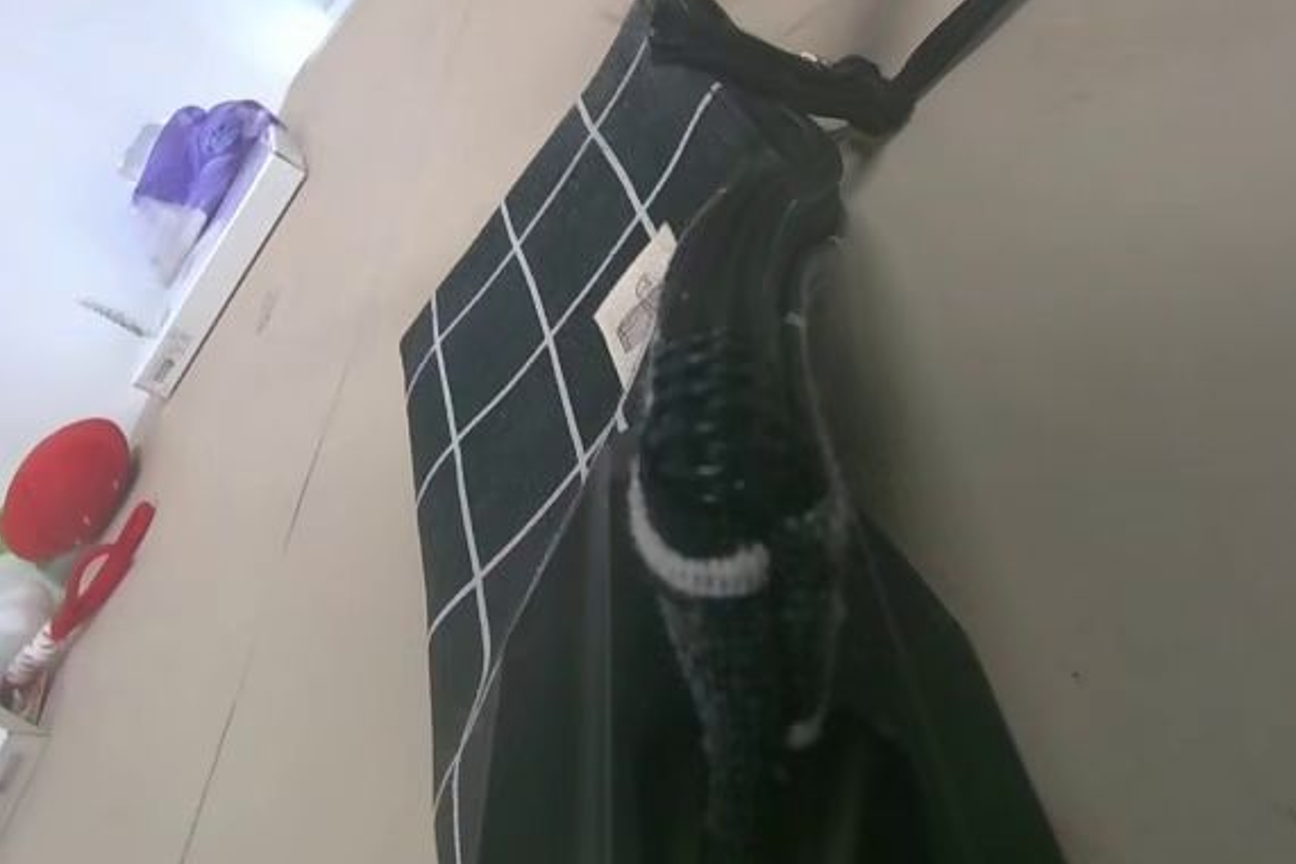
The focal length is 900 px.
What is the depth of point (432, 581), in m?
0.185
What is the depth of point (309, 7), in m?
0.843
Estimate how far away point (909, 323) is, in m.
0.124
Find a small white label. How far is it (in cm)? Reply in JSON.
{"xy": [625, 318], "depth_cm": 15.9}
